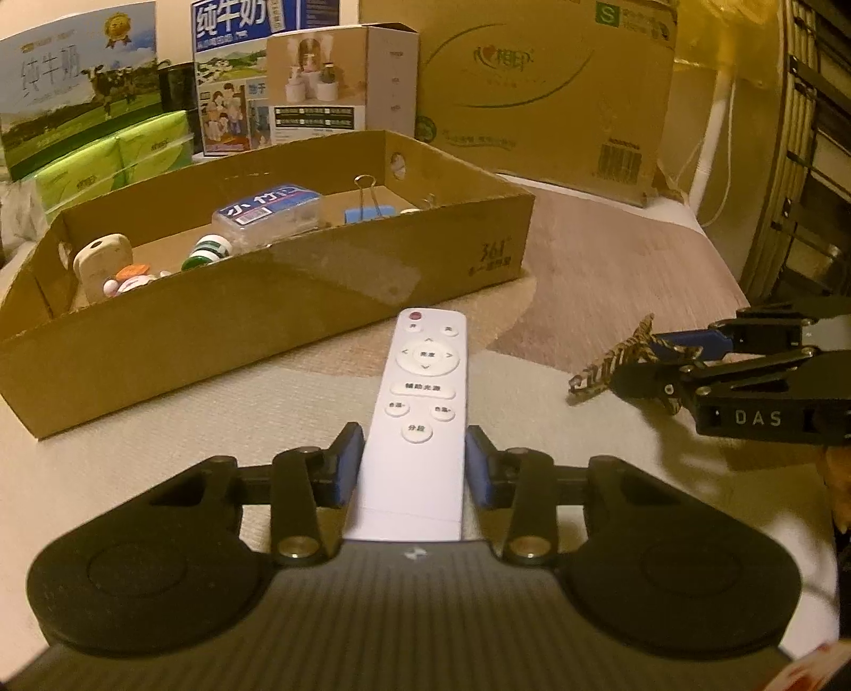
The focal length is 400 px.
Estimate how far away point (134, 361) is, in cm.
15.2
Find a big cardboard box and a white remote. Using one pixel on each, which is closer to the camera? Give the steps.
Big cardboard box: at (131, 358), depth ≈ 15.0 cm
White remote: at (409, 493), depth ≈ 12.3 cm
Comparison: 12.3 < 15.0
Answer: white remote
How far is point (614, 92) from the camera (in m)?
0.348
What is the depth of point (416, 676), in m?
0.035
